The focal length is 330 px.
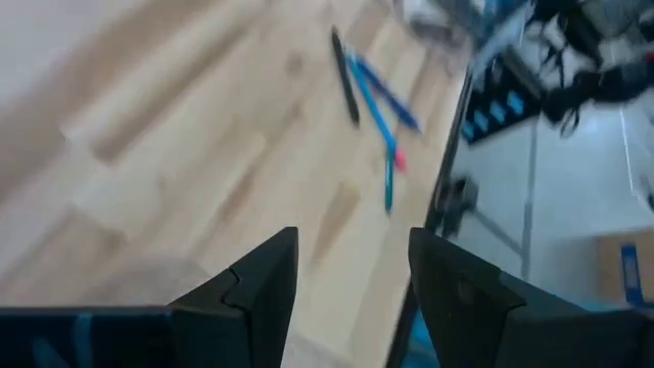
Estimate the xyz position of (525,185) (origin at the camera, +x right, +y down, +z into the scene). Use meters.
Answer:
(1.400, -0.011, 2.344)

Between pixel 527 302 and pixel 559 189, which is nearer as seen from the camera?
pixel 527 302

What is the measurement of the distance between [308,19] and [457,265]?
0.436 metres

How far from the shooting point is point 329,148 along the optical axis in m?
0.391

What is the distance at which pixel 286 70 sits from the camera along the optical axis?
15.43 inches

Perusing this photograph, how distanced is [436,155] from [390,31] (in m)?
0.215

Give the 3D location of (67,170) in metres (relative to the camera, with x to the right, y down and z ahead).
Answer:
(-0.199, -0.013, 0.250)

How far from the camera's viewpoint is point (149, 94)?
299 millimetres

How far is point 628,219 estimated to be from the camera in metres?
3.081

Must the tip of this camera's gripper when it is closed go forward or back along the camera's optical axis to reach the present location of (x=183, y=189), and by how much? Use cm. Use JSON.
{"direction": "forward", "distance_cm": 18.1}

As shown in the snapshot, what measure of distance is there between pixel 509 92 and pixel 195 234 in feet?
2.376

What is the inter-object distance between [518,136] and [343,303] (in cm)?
264.1

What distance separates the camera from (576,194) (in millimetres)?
2740

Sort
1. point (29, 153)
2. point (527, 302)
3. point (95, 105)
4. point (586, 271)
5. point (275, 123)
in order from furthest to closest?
point (586, 271)
point (275, 123)
point (95, 105)
point (29, 153)
point (527, 302)

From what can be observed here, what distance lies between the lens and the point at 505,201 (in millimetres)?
2141

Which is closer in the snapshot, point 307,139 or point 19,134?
point 19,134

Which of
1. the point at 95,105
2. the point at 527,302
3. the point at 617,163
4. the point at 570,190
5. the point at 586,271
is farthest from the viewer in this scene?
the point at 617,163

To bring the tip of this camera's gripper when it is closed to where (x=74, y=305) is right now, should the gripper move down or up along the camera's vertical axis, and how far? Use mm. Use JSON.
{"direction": "down", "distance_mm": 63}

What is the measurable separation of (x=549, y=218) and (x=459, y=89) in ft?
7.505

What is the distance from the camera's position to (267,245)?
0.089 m

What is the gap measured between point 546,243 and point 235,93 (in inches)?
99.70

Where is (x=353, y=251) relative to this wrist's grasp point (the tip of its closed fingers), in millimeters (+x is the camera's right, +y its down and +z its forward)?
(16, 52, 255)

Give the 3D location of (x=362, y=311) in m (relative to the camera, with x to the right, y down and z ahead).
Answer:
(0.035, 0.131, 0.349)

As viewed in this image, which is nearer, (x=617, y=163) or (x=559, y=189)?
(x=559, y=189)

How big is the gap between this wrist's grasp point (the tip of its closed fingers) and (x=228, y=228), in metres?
0.218

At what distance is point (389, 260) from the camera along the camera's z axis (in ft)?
1.275

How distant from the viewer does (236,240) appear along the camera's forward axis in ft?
0.989
